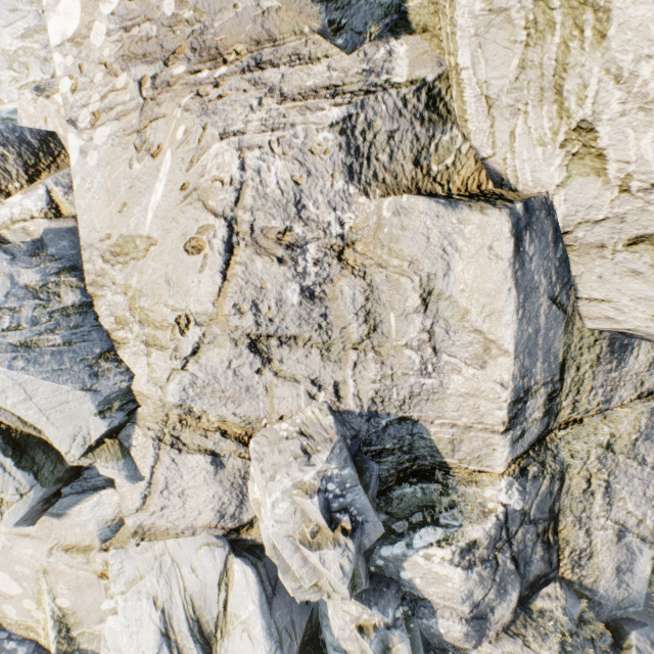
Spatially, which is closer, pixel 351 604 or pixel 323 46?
pixel 323 46

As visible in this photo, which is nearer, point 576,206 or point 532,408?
point 576,206

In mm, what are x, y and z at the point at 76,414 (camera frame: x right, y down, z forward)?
(-5023, 1749, 6547)

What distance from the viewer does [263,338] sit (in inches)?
254

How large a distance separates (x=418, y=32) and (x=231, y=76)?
3.31 meters

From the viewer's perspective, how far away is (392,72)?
5.51 m

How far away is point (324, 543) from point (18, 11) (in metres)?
16.6

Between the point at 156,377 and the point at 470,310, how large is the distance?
246 inches

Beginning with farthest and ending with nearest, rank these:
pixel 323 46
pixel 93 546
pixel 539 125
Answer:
pixel 93 546, pixel 323 46, pixel 539 125

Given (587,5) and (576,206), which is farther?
(576,206)

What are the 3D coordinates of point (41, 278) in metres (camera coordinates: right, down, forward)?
(-5.95, -1.01, 6.81)

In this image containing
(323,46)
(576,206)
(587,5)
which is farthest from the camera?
(323,46)

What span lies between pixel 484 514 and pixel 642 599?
7.05m

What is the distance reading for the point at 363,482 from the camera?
661 centimetres

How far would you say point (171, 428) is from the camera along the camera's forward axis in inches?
276

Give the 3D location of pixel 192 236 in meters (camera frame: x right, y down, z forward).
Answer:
(-2.49, -1.68, 6.07)

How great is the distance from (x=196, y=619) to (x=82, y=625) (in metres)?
3.85

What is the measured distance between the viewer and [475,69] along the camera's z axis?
4.95m

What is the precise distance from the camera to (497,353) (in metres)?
5.94

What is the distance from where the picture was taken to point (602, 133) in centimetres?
438

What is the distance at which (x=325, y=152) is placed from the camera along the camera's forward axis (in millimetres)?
5648

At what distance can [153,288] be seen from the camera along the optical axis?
21.3 ft

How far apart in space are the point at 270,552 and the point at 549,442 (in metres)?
6.76
